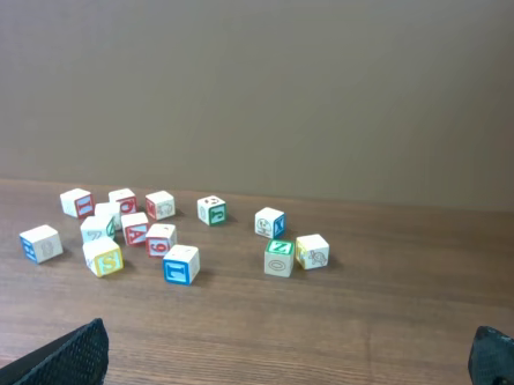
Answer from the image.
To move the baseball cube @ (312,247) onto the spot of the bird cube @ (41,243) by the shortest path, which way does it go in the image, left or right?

left

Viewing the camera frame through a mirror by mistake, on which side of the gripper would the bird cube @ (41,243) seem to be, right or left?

right

